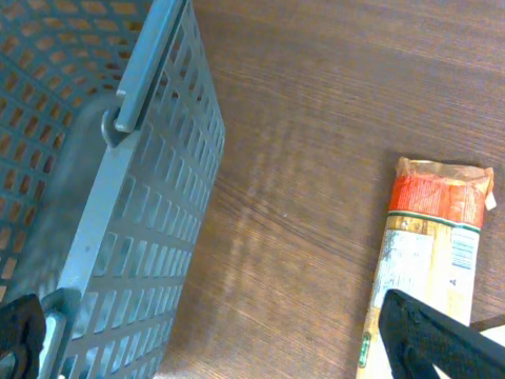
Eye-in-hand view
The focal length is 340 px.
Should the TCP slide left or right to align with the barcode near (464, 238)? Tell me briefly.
right

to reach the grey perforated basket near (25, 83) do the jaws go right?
No

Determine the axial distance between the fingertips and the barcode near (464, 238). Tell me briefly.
Approx. 20.5 cm.

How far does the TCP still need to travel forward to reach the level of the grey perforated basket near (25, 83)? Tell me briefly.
The grey perforated basket near (25, 83): 34.3 cm.

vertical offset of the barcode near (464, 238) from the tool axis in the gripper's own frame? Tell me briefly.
Shift 11.5 cm down.

